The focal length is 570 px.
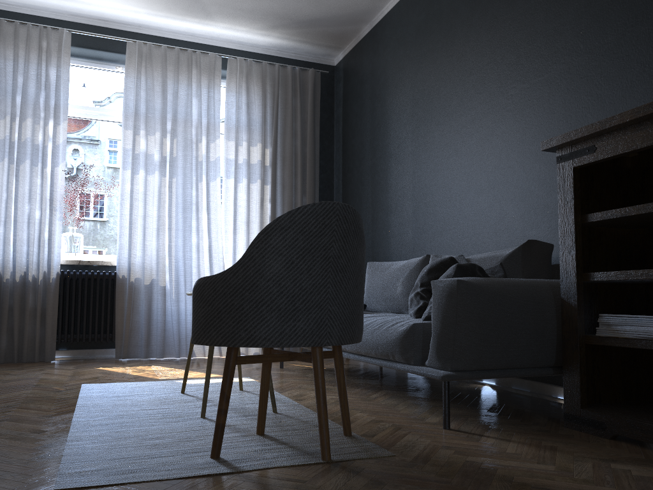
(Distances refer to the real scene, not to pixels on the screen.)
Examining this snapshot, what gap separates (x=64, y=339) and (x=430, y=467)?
12.6ft

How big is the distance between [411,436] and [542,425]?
23.5 inches

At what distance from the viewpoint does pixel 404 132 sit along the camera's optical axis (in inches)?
175

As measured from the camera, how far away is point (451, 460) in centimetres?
178

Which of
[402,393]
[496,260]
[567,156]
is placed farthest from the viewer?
[402,393]

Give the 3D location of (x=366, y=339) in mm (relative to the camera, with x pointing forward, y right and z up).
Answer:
(2755, 194, -417)

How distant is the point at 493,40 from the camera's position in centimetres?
345

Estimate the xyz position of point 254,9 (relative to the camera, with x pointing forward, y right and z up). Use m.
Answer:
(4.87, -0.62, 2.11)

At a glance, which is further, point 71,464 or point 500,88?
point 500,88

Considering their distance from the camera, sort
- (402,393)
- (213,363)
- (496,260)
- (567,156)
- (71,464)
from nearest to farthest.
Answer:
(71,464) → (567,156) → (496,260) → (402,393) → (213,363)

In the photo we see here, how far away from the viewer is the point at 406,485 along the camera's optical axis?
1.54 m

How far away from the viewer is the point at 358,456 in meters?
1.81

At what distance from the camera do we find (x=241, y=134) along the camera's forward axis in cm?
525

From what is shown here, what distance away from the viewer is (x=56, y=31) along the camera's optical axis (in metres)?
4.77

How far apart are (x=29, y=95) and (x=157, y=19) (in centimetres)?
129

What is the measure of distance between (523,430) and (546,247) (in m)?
0.94

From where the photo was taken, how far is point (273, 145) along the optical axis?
17.6 feet

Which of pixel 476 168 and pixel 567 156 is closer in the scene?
pixel 567 156

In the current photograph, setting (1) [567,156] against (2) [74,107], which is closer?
(1) [567,156]

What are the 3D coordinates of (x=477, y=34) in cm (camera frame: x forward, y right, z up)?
(361, 96, 140)

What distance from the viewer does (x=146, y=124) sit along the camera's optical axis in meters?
4.95

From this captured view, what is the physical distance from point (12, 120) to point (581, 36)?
13.7ft

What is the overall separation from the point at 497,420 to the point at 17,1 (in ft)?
16.3
